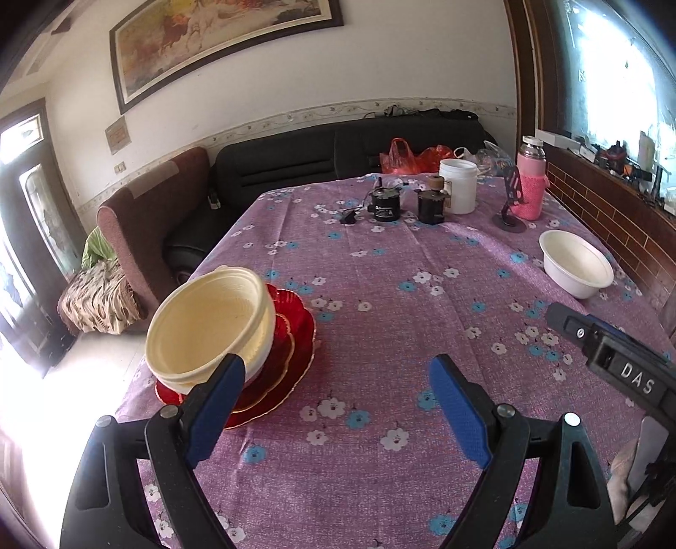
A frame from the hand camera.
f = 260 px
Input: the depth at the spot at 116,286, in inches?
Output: 47.0 in.
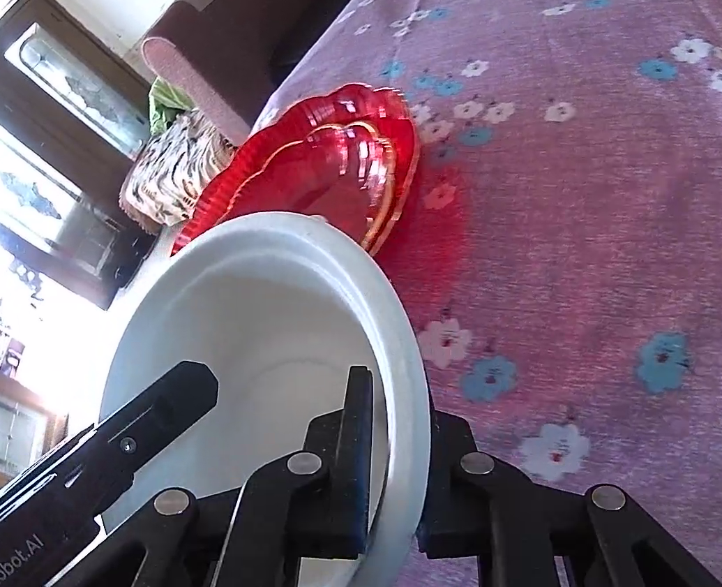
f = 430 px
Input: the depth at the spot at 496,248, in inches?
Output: 7.7 in.
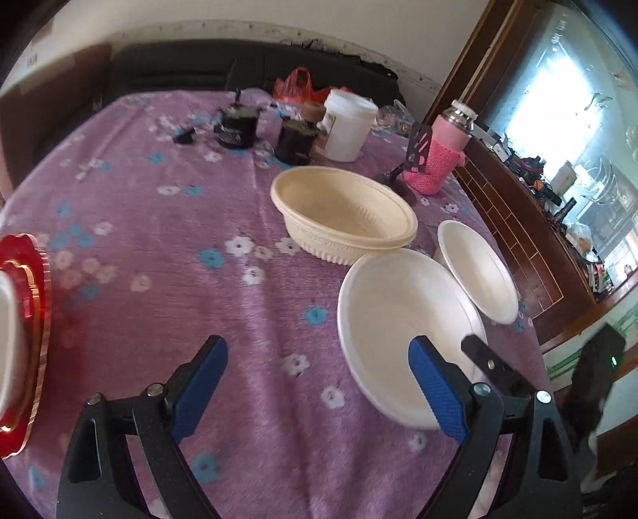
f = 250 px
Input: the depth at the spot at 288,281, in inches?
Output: 8.6 in.
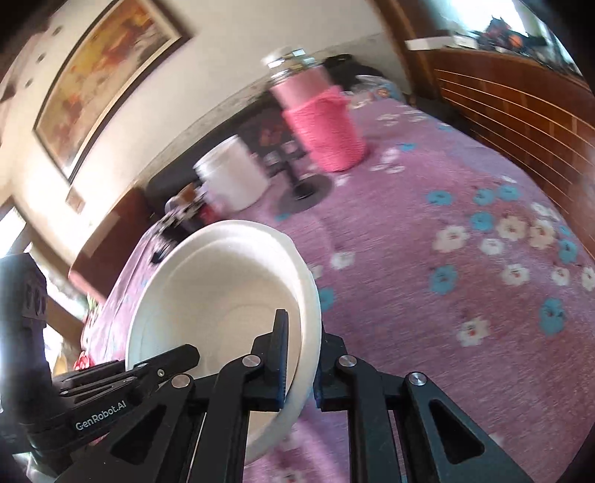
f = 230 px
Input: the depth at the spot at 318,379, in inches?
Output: 2.8 in.
